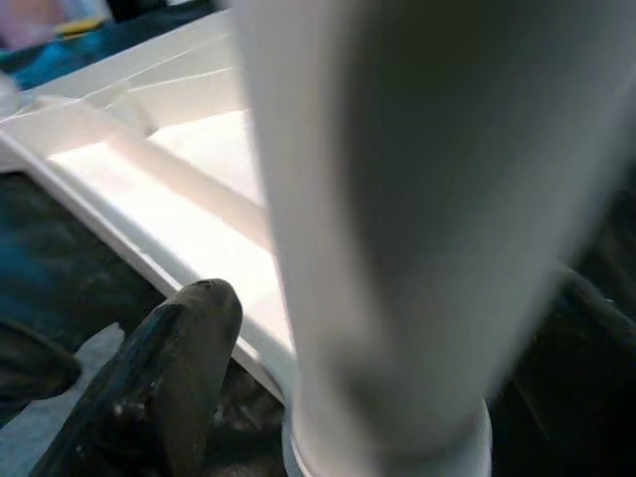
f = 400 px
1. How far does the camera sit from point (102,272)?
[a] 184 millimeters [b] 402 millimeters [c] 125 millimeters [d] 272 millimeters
a
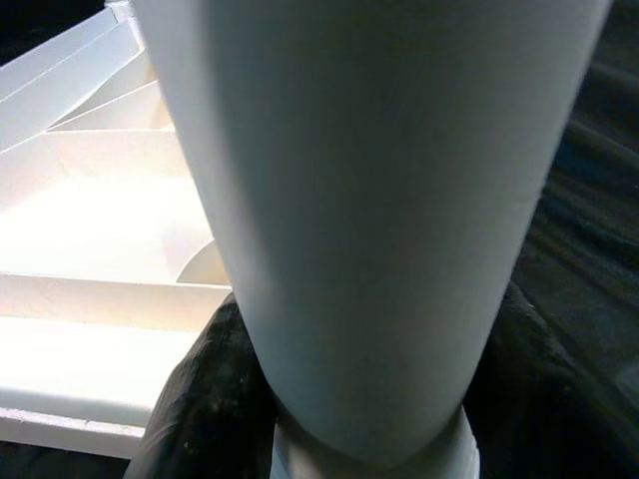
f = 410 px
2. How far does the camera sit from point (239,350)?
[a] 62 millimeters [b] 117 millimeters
a
